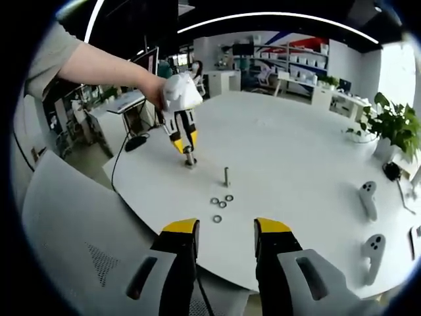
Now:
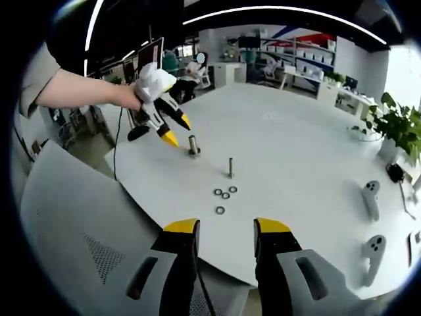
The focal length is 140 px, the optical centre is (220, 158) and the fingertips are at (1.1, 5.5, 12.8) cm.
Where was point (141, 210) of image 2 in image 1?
[140, 221]
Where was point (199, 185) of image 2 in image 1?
[196, 195]
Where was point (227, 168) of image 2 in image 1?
[223, 177]
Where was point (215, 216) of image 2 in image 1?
[212, 225]
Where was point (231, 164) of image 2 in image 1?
[226, 173]
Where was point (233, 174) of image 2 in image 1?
[229, 183]
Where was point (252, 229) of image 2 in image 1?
[253, 229]
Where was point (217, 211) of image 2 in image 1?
[214, 220]
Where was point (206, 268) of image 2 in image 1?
[205, 275]
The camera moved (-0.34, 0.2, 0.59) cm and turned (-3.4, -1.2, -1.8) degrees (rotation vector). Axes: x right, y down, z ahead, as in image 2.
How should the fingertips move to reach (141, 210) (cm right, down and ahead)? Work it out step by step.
Match in image 1: (140, 221)
Lens distortion: too large to triangulate
Depth by eye: about 28.5 cm
Right of the camera: about -19.4 cm
Down from the camera: about 13.0 cm
Offset = (right, down, depth) - fingertips = (-19.4, 13.0, 28.5) - (1.1, 5.5, 12.8) = (-20.5, 7.5, 15.7) cm
Between the fingers? no
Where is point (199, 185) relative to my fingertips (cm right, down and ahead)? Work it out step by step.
Match in image 1: (196, 195)
Lens distortion: small
With the camera's turn undone = (196, 195) rotated by (3.4, 1.2, 1.8) degrees = (198, 185)
Shift in x = 198 - 199 = -1 px, too small to triangulate
Depth by eye: about 32.3 cm
Right of the camera: about -5.0 cm
Down from the camera: about 6.6 cm
Offset = (right, down, depth) - fingertips = (-5.0, 6.6, 32.3) - (1.1, 5.5, 12.8) = (-6.1, 1.1, 19.5) cm
Between the fingers? no
